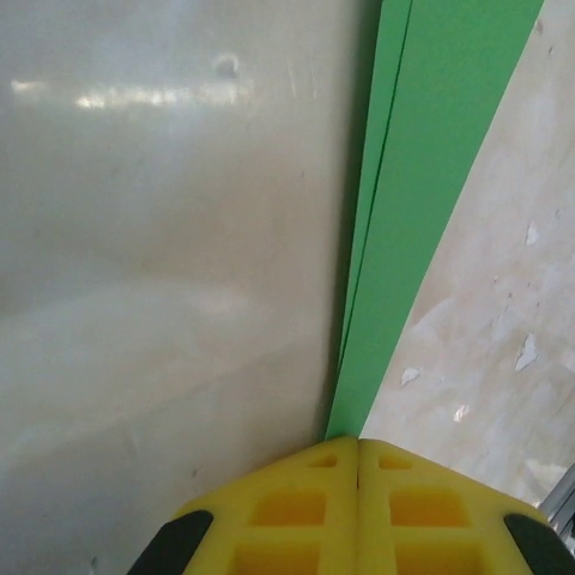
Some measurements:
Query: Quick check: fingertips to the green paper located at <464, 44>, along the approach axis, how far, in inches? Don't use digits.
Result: One inch
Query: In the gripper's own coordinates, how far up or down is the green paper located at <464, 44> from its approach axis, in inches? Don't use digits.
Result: Three inches up
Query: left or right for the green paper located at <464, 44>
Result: Right
